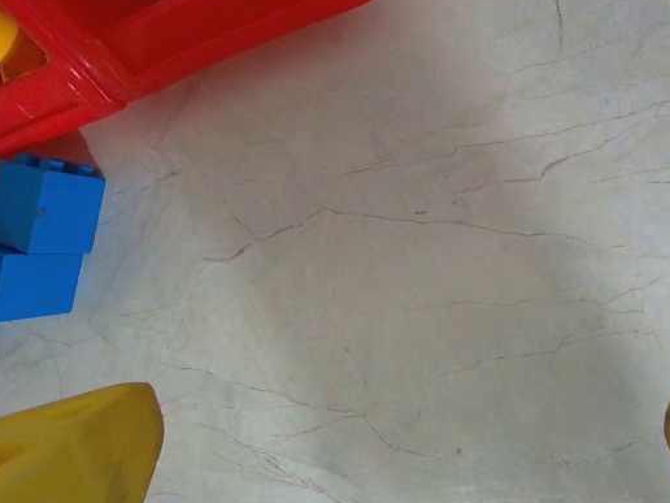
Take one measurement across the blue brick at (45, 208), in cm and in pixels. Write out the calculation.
Actual size ≈ 4.4 cm
Endpoints: (37, 253), (54, 159)
Apparent size = √((54 − 37)² + (253 − 159)²) = 96 px
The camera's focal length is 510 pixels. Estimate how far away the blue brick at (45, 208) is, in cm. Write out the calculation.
Distance = focal length × actual size ÷ apparent size = 510 × 4.4 ÷ 96 = 23.4 cm
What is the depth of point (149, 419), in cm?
9.1
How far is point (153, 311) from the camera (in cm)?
24.3
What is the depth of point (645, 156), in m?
0.18
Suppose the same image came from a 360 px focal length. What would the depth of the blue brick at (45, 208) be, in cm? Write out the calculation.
Distance = focal length × actual size ÷ apparent size = 360 × 4.4 ÷ 96 = 16.5 cm
